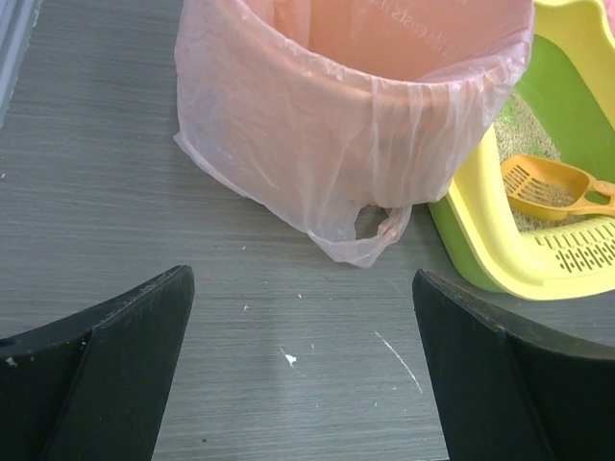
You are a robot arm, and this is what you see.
the spot at <219, 339> further than 0.66 m from cam
True or false? Answer: false
Depth to the spot at <272, 326>, please. (Unit: metres) Just the number. Answer: 0.387
Estimate depth: the spot at <580, 241>. (Unit: metres) Just the number. Answer: 0.396
Report the depth value at the spot at <307, 414>. (Unit: metres) Just the number. Answer: 0.364
I need to know which of the spot at <19, 126> and the spot at <271, 416> is farther from the camera. Answer: spot at <19, 126>
What is the true 3D distance from the spot at <6, 224> to the spot at <307, 414>? (Unit: metres) Just the number. Answer: 0.355
How much distance lies between the spot at <271, 416> and the spot at <580, 241>, point to point? (Unit: metres) Just the number. Answer: 0.368
